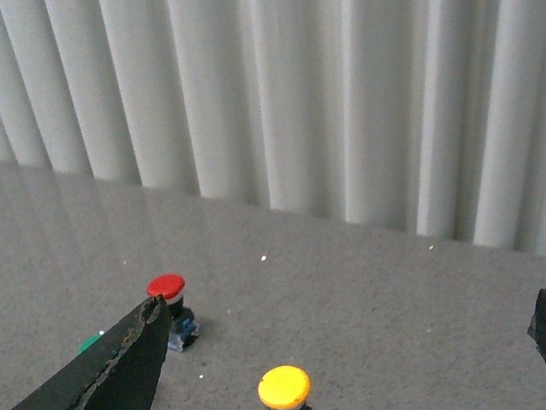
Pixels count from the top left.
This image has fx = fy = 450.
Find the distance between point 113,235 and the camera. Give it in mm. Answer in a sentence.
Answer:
I'd say 742 millimeters.
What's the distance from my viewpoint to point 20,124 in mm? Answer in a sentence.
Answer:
The depth is 1001 millimeters.
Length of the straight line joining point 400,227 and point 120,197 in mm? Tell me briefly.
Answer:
roughly 525 millimeters
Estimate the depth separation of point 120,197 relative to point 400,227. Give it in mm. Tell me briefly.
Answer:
Roughly 175 millimeters.
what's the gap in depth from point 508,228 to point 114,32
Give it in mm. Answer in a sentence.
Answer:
It's 154 millimeters deeper.
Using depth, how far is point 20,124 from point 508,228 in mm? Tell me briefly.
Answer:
Straight line: 977 millimeters.
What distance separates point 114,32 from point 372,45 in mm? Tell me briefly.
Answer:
Estimated: 428 millimeters.
